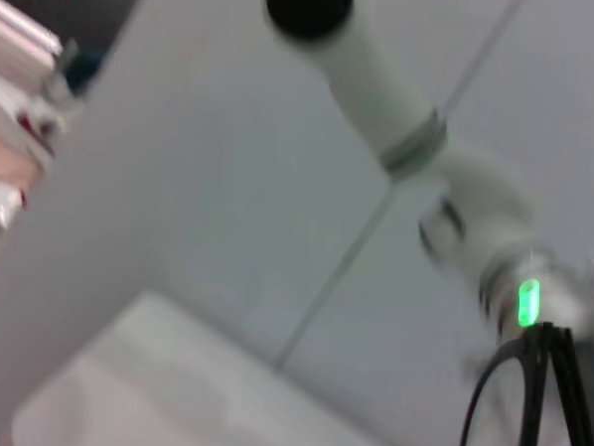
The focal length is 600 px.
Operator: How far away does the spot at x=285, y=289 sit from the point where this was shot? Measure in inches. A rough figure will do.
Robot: 28 in
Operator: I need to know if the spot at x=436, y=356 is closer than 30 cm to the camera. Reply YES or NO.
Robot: NO
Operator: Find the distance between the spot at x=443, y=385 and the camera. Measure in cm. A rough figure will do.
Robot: 74 cm
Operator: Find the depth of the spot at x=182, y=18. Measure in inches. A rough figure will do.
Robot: 26 in
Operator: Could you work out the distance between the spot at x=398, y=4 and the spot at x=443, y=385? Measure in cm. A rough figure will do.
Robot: 45 cm
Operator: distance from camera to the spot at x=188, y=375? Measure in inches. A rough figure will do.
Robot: 22 in
